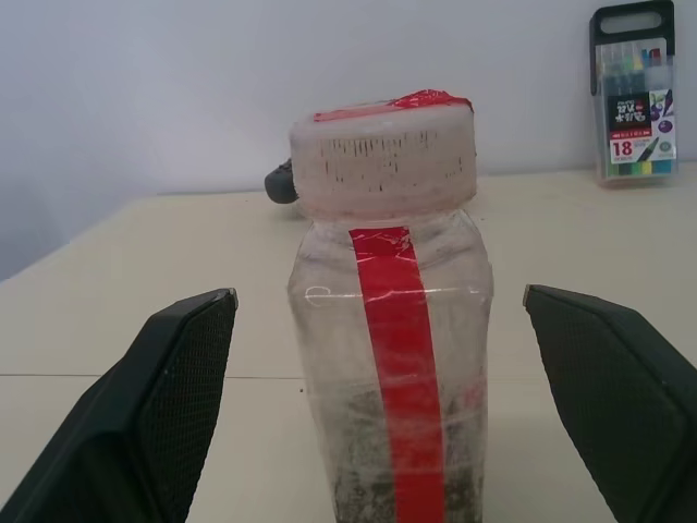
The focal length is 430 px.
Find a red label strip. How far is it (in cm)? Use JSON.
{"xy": [388, 267], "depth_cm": 8.4}
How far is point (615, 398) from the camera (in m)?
0.069
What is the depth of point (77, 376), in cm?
27.2
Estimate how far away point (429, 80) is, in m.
0.538
